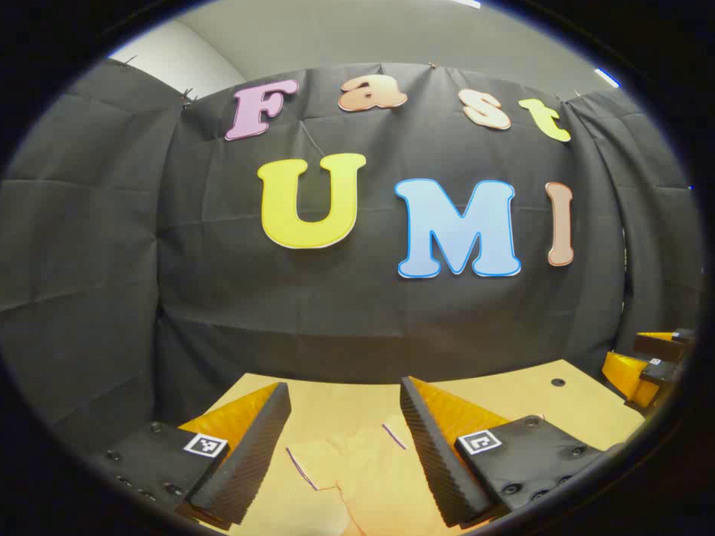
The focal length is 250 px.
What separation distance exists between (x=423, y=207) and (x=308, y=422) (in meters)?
0.675

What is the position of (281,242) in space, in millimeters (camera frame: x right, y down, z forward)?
(-203, -78, 623)

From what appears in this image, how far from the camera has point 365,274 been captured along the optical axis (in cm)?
62.7

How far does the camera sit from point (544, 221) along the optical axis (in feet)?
1.777

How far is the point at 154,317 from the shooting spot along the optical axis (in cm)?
63.5

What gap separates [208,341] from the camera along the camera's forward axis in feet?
2.151

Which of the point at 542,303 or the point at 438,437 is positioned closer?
the point at 438,437

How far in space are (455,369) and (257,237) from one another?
2.397 ft

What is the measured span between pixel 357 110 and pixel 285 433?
3.298ft

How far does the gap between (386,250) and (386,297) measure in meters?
0.138

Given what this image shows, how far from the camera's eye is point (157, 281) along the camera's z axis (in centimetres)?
66.8

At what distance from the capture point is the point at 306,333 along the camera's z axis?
63.9cm

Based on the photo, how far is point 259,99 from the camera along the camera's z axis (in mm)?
620

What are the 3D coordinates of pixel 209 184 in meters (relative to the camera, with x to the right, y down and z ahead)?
(-0.483, -0.320, 0.647)

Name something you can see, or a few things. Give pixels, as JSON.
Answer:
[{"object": "wooden table", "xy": [541, 397]}, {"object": "shirt", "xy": [351, 472]}]

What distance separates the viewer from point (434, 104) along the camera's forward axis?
1.867 ft

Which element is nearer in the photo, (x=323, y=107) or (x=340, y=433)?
(x=340, y=433)

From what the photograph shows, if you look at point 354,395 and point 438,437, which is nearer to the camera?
point 438,437
